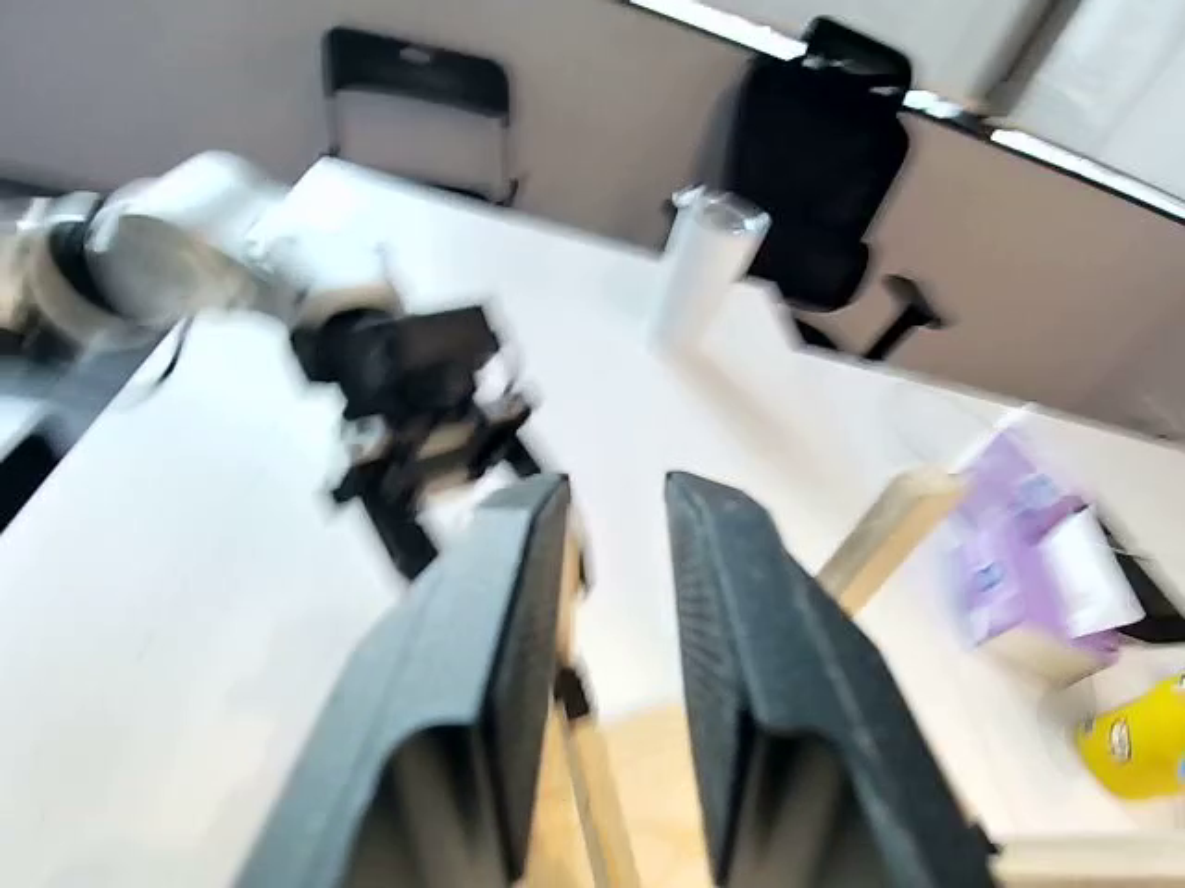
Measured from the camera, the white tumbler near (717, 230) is 56.9 cm away.
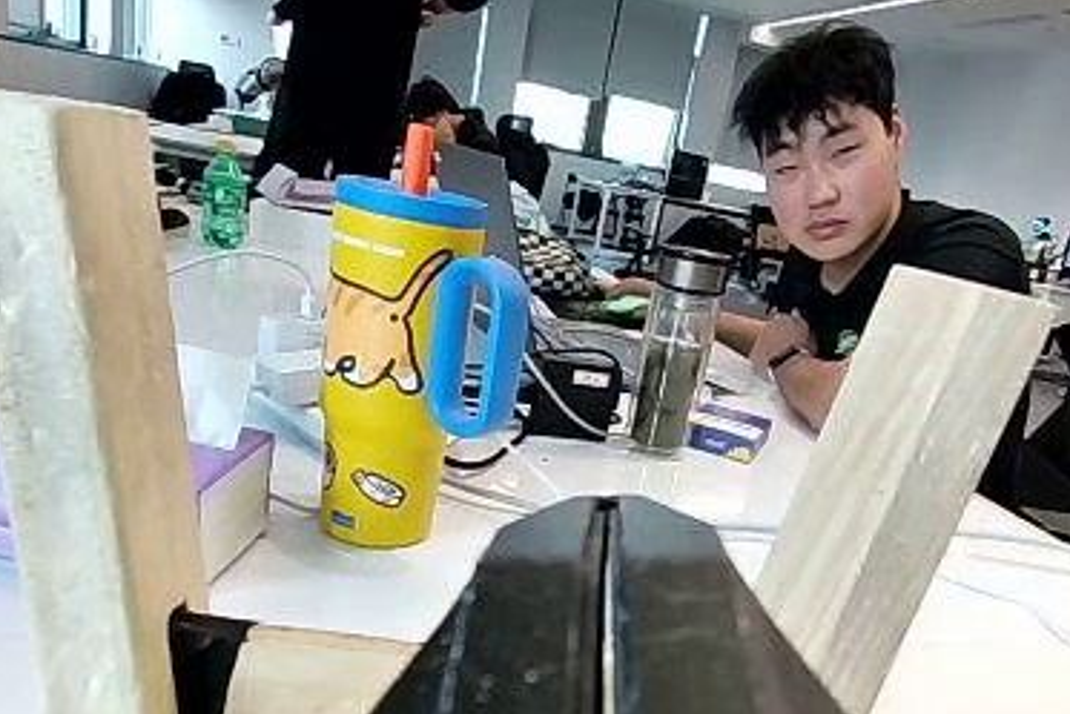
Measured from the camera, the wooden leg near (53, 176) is 10.1 cm away.
